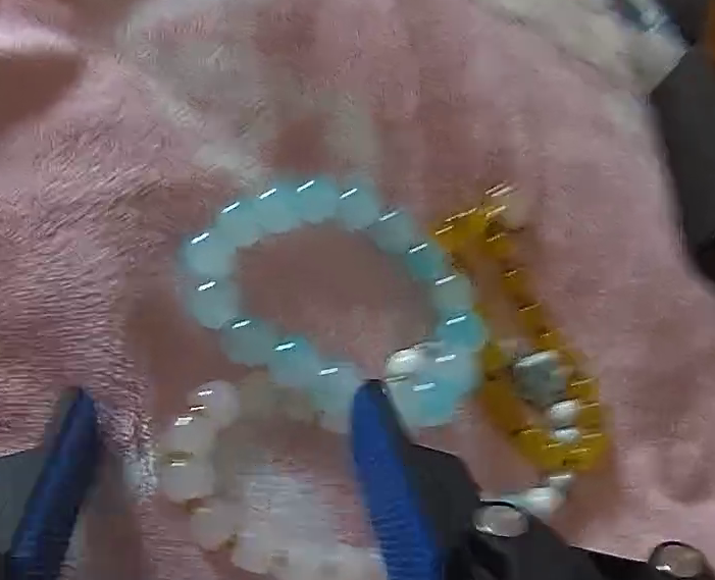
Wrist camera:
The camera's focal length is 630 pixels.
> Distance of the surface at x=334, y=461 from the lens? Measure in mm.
Relative to the camera, the surface at x=334, y=461 sits at a depth of 133 millimetres.
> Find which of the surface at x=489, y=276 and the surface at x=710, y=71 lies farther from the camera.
Of the surface at x=489, y=276 and the surface at x=710, y=71, the camera is farther from the surface at x=710, y=71.
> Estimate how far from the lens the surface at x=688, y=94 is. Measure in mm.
The distance from the camera to the surface at x=688, y=94 is 229 millimetres.
